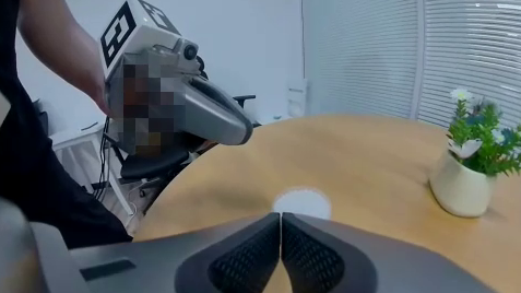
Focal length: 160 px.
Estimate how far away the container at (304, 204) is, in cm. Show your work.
True size ~ 5.5 cm
Opposite edges: (276, 198), (330, 205)
Size in pixels = sqrt((330 - 276)**2 + (205 - 198)**2) = 54 px
Depth = focal length * true size / size in pixels = 160 * 5.5 / 54 = 16.3 cm
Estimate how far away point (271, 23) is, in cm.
157.3
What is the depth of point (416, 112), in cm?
74.1
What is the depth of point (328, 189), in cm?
28.4
